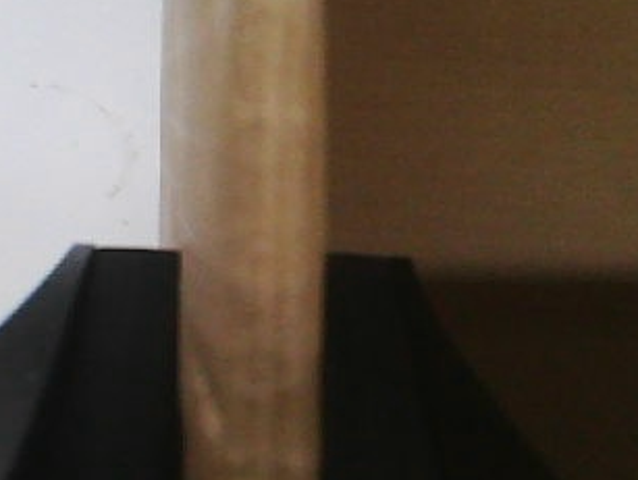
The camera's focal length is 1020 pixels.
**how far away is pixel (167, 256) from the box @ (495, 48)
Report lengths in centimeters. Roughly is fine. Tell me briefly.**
The distance of the box @ (495, 48) from pixel (167, 256) is about 25 cm.

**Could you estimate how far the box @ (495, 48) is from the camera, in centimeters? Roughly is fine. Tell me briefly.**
Measured from the camera, the box @ (495, 48) is 34 cm away.

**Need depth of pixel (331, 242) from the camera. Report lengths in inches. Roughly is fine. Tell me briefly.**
Pixel (331, 242) appears at a camera distance of 13 in.

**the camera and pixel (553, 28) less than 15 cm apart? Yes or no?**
No.

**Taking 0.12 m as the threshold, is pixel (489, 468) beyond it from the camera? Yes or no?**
No.

